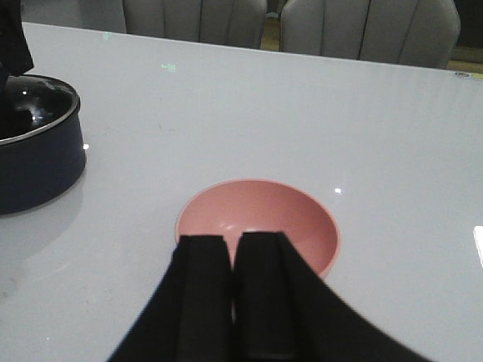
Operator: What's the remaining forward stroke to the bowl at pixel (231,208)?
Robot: ~254 millimeters
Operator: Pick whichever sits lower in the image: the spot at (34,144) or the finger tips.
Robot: the finger tips
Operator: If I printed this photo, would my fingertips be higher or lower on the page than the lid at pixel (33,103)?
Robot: lower
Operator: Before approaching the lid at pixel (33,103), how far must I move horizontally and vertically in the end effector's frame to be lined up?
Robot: left by 209 millimeters and down by 37 millimeters
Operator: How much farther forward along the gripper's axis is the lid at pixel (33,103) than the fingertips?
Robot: ~337 millimeters
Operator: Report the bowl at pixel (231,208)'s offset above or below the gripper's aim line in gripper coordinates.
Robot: down by 119 millimeters
